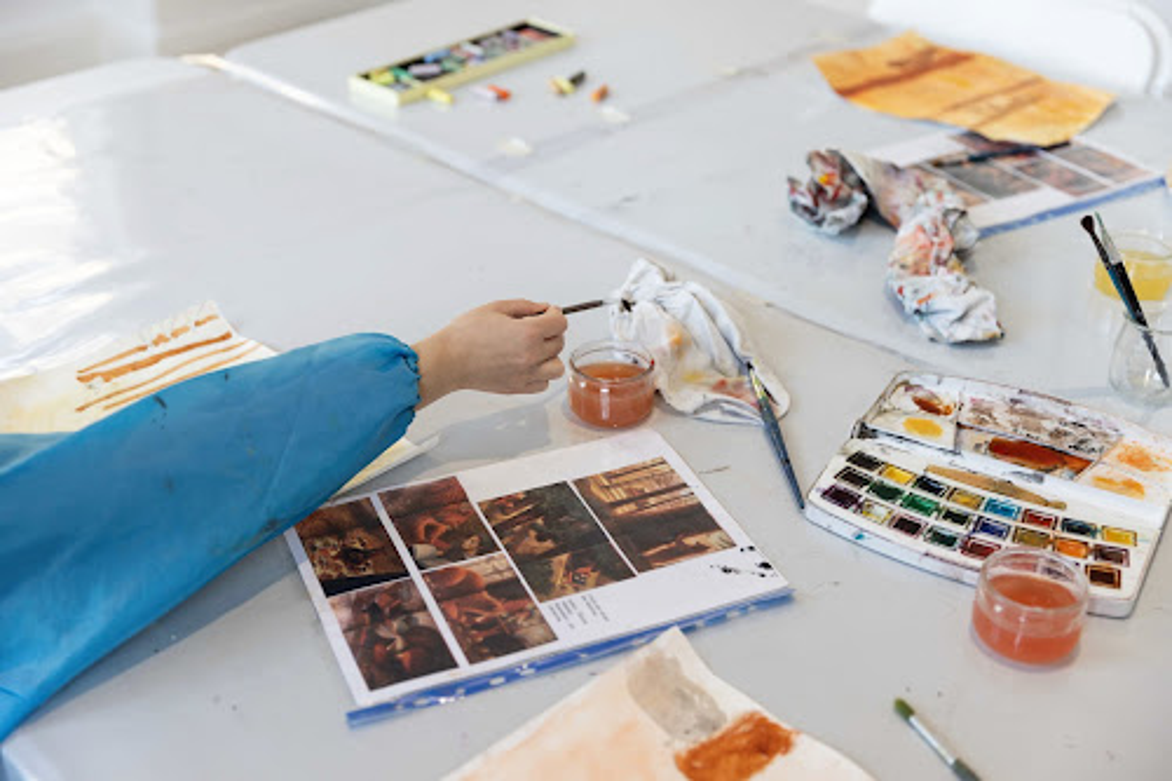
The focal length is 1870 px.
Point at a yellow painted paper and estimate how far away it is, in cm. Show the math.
Position in the image: (962, 90)
Edge pixels: (814, 62), (1098, 116)
Size in pixels = √((1098 − 814)² + (116 − 62)²) = 289 px
Physical size ≈ 27.6 cm
Distance from the camera = focal length × physical size / size in pixels = 1870 × 27.6 / 289 = 178.6 cm
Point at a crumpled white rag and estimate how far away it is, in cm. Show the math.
Position in the image: (692, 345)
Edge pixels: (627, 277), (779, 416)
Size in pixels = √((779 − 627)² + (416 − 277)²) = 206 px
Physical size ≈ 15.0 cm
Distance from the camera = focal length × physical size / size in pixels = 1870 × 15.0 / 206 = 136.2 cm
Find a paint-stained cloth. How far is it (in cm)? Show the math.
Position in the image: (915, 238)
Edge pixels: (821, 153), (1002, 334)
Size in pixels = √((1002 − 821)² + (334 − 153)²) = 256 px
Physical size ≈ 20.1 cm
Distance from the camera = focal length × physical size / size in pixels = 1870 × 20.1 / 256 = 146.8 cm
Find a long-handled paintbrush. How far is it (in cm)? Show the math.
Position in the image: (774, 435)
Edge pixels: (748, 364), (802, 507)
Size in pixels = √((802 − 748)² + (507 − 364)²) = 153 px
Physical size ≈ 10.6 cm
Distance from the camera = focal length × physical size / size in pixels = 1870 × 10.6 / 153 = 129.6 cm
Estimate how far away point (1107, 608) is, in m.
1.160
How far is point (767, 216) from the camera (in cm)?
156.4
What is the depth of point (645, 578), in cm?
118.0
